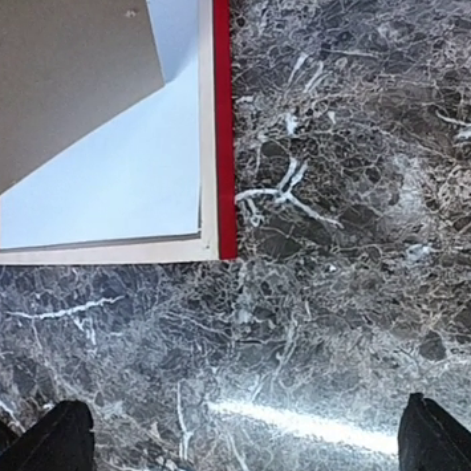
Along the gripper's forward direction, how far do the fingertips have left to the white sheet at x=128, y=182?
11.7 in.

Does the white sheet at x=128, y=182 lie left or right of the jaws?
Left.

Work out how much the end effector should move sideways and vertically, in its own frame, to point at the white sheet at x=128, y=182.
4.1 in left / 2.8 in down.

